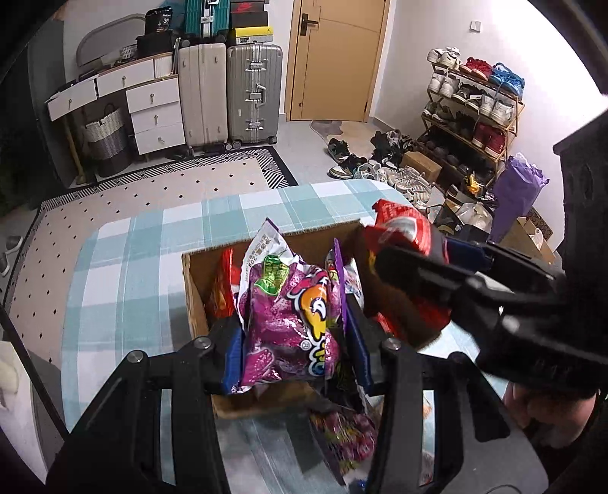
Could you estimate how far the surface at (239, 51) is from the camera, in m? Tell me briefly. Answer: Looking through the camera, the surface at (239, 51) is about 1.22 m away.
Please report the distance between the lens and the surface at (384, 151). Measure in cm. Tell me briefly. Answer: The surface at (384, 151) is at a depth of 188 cm.
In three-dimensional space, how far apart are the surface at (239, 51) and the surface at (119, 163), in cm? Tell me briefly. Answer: The straight-line distance between the surface at (239, 51) and the surface at (119, 163) is 131 cm.
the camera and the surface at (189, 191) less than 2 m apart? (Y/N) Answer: Y
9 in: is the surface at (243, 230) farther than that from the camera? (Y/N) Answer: Y
